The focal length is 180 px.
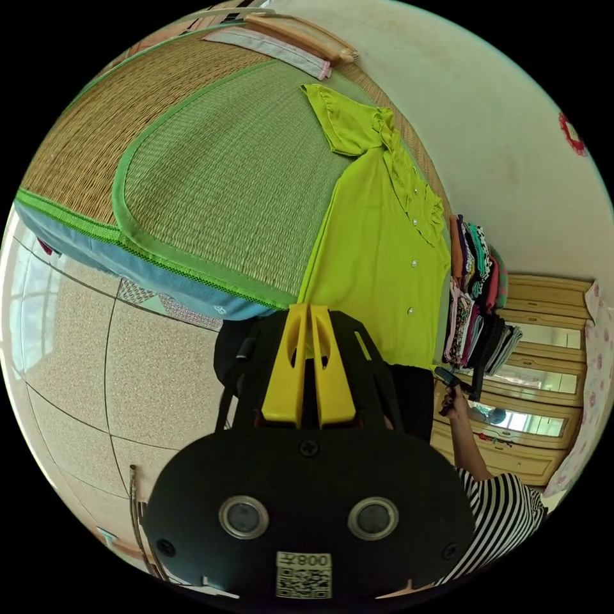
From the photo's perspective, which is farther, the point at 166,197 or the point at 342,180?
the point at 342,180

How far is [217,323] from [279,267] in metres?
0.723

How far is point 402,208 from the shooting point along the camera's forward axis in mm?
531

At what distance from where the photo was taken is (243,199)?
0.734 feet

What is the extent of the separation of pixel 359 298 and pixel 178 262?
0.344 metres

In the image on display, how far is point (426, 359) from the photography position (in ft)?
2.419

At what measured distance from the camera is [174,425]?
0.747 m

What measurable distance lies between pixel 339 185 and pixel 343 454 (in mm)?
421

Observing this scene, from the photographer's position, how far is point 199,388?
0.840m

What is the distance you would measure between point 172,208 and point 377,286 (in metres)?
0.449

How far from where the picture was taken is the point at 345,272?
1.143 feet

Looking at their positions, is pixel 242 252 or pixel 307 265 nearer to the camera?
pixel 242 252

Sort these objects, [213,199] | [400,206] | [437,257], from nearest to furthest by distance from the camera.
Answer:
1. [213,199]
2. [400,206]
3. [437,257]

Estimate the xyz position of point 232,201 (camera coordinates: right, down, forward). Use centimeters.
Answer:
(-10.8, -15.7, 21.4)

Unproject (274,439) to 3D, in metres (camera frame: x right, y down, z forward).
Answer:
(-0.011, 0.042, 0.049)

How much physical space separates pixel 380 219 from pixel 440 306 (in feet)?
2.611

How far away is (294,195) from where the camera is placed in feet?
0.902

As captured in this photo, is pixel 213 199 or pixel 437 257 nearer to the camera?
pixel 213 199

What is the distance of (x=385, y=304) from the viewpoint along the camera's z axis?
470 millimetres

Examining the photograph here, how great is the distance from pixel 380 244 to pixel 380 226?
0.176ft

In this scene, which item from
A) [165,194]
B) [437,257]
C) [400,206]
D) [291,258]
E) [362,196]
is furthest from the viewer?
[437,257]

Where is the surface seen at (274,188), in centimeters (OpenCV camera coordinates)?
(-5.6, -20.0, 25.1)

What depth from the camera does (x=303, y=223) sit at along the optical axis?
0.289 meters
